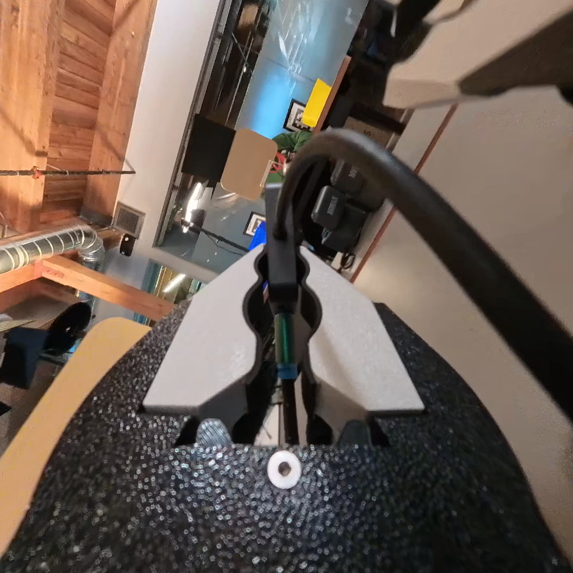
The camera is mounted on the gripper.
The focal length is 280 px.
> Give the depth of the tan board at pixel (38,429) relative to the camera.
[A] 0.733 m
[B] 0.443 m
[B]
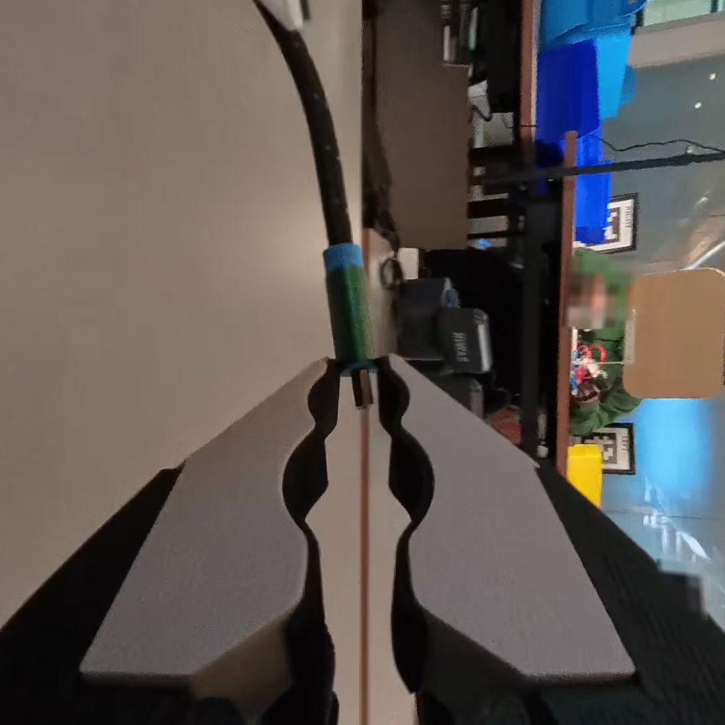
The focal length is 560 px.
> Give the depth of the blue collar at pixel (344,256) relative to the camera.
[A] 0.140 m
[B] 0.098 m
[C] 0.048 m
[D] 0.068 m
[A]
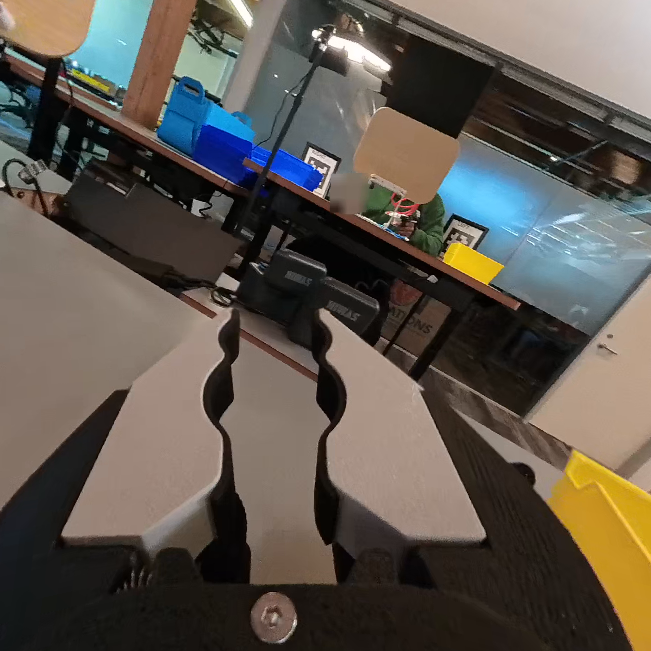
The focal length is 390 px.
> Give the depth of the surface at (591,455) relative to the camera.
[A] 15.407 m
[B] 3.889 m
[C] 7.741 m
[B]
